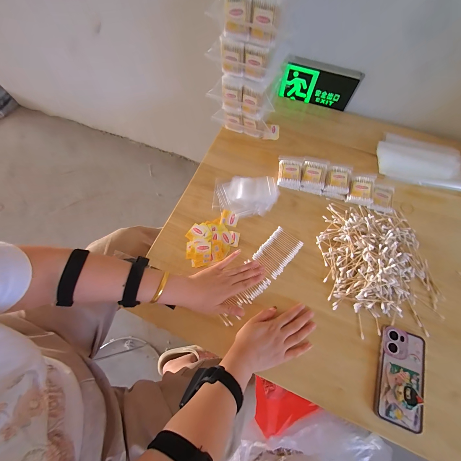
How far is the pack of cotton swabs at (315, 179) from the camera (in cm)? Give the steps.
Edge pixels: (316, 159), (310, 193)
Real span across the line of sight ≈ 9.0 cm
Apparent span = sqrt((316 - 310)^2 + (193 - 159)^2) = 35 px
Focal length ≈ 210 px
Distance from the camera = focal length * real span / apparent span = 210 * 9.0 / 35 = 54.0 cm
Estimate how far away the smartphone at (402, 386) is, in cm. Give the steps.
Edge pixels: (402, 330), (397, 425)
Real span across the line of sight ≈ 17.7 cm
Apparent span = sqrt((402 - 397)^2 + (425 - 330)^2) = 95 px
Distance from the camera = focal length * real span / apparent span = 210 * 17.7 / 95 = 39.1 cm
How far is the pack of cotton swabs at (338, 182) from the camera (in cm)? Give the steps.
Edge pixels: (340, 165), (334, 198)
Real span across the line of sight ≈ 8.7 cm
Apparent span = sqrt((340 - 334)^2 + (198 - 165)^2) = 34 px
Distance from the camera = focal length * real span / apparent span = 210 * 8.7 / 34 = 53.7 cm
